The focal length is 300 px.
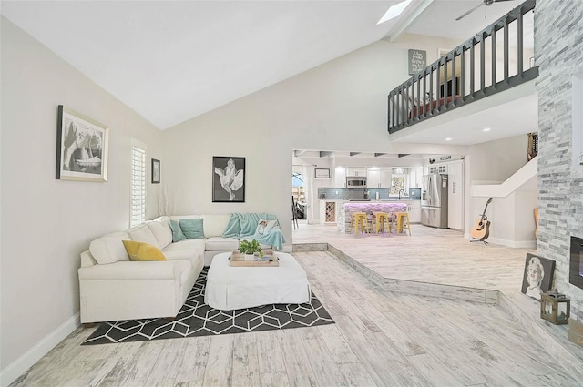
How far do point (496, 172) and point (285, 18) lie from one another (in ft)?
22.1

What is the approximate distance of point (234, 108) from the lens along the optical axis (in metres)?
6.17

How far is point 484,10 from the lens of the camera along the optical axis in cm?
611

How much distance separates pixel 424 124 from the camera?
218 inches

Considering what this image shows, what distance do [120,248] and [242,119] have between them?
3756mm

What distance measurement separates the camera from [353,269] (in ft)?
16.7

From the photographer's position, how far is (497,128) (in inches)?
213

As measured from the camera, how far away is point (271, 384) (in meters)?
2.08

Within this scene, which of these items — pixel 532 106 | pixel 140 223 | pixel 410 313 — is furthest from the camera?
pixel 140 223

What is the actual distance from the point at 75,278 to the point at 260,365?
206 centimetres

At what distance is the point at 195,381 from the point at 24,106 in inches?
95.0

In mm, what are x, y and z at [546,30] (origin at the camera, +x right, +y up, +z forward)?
(2574, 1648, 2998)

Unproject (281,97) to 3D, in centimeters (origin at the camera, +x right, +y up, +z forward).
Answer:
(-20, 203, 631)

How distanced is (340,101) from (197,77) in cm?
347

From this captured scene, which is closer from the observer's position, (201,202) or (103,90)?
(103,90)

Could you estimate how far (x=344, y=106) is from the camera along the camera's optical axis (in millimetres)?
6590

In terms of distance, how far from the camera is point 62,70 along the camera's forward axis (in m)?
2.69

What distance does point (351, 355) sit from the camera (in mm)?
2447

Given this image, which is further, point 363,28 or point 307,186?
point 307,186

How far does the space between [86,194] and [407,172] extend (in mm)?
10247

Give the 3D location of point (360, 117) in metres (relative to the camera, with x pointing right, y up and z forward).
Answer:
(1.55, 1.70, 6.66)

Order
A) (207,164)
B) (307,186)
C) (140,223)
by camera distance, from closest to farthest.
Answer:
(140,223)
(207,164)
(307,186)

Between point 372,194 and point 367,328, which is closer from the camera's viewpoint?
point 367,328
